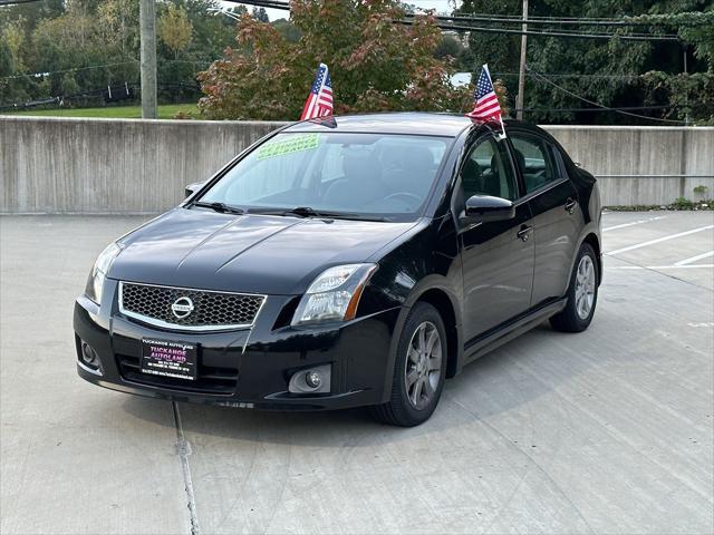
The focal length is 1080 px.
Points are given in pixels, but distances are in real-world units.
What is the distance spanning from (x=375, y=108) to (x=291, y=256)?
10.9 meters

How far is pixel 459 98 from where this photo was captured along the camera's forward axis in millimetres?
16922

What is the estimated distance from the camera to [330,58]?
54.3 feet

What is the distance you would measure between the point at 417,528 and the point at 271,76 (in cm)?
1272

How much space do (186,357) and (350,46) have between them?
12.1 m

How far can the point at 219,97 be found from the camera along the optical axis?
54.3 feet

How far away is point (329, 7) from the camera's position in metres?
16.4

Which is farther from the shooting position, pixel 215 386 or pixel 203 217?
pixel 203 217

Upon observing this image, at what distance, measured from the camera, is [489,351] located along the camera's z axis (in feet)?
21.5

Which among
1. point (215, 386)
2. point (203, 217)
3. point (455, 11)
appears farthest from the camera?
point (455, 11)

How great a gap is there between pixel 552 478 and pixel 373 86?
12.1 meters

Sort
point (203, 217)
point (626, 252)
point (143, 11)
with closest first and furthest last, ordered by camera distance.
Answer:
1. point (203, 217)
2. point (626, 252)
3. point (143, 11)

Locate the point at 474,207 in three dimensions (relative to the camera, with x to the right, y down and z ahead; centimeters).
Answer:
(67, -34, 614)

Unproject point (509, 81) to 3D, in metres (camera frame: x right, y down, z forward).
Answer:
(7.04, -8.59, 49.75)

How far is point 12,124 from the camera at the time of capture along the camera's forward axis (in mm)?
13766

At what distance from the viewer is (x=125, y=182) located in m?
14.3

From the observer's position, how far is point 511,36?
49.1 meters

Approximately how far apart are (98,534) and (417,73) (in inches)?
511

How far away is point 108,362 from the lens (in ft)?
17.8

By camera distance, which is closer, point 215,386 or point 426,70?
point 215,386

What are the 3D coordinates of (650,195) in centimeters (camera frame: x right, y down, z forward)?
(450, -110, 1648)

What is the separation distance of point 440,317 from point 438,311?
0.36 ft

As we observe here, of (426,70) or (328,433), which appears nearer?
(328,433)
